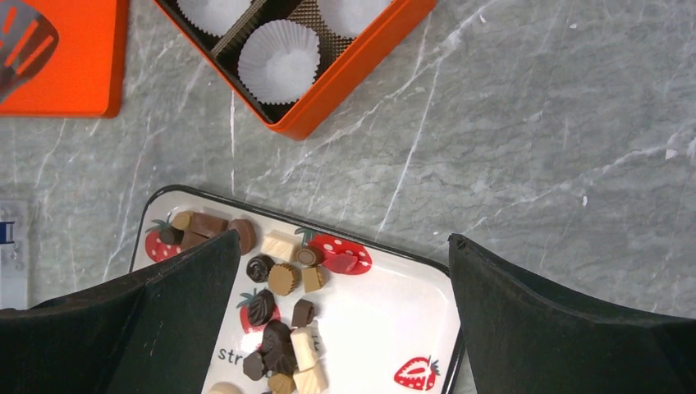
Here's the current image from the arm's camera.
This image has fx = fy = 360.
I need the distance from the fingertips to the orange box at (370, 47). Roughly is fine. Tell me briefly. I estimate 9 inches.
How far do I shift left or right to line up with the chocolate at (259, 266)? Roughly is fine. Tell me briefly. Maybe 4 inches to the left.
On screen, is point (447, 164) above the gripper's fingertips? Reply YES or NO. YES.
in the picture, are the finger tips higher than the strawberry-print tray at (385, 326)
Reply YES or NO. YES.
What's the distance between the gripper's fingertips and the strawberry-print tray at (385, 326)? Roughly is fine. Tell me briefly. Approximately 9 inches.
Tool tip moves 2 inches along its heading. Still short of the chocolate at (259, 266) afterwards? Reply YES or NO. YES.
